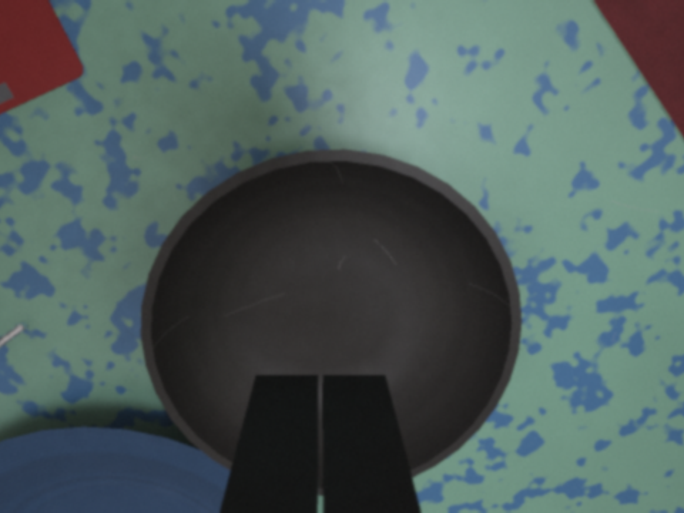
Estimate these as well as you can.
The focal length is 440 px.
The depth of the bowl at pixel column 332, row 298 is 15.2 cm.
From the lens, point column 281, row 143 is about 14.0 cm away.
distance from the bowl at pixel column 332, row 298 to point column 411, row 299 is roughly 2.7 cm
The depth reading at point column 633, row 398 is 17.6 cm.
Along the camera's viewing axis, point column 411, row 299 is 15.4 cm out.
